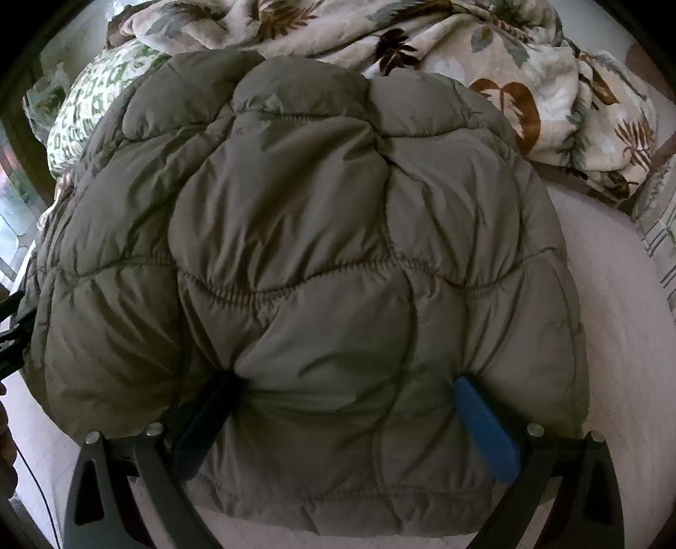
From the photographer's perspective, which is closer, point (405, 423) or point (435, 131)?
point (405, 423)

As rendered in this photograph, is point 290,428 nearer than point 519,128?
Yes

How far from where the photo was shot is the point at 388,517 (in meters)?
0.074

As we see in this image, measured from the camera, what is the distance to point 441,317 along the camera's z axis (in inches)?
3.62

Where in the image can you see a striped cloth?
(663, 228)

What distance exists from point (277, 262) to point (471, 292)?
0.079 m

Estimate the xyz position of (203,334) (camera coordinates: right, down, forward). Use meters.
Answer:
(-0.054, 0.015, 0.090)

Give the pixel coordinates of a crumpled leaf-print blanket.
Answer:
(528,63)

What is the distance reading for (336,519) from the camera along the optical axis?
0.244ft

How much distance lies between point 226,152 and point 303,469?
0.134 m

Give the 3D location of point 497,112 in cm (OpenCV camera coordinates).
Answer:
(11.2, -13.4, 12.8)

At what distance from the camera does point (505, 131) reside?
0.432 feet

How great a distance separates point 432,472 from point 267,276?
0.101 meters

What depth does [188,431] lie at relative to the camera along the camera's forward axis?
6.1cm

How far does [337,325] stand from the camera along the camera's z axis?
0.274 feet

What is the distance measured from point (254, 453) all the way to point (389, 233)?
0.333 ft

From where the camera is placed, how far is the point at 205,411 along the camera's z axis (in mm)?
72

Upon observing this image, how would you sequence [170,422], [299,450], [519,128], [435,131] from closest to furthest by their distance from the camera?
[170,422] → [299,450] → [435,131] → [519,128]

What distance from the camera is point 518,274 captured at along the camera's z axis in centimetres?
10.0
